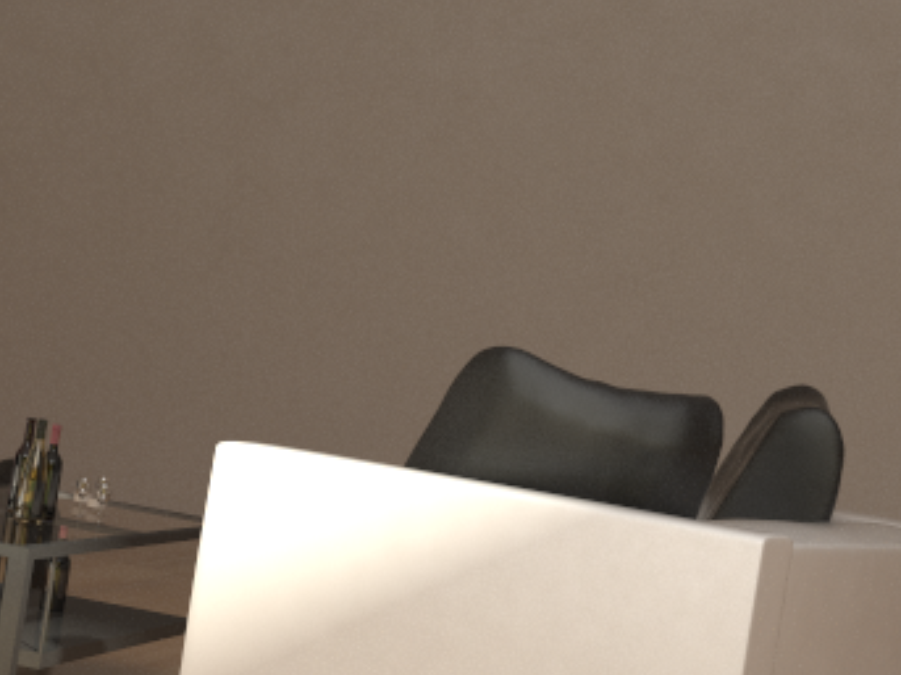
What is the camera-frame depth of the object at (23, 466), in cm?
591.5
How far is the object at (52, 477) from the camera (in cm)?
584.0
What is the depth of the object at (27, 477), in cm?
573.0
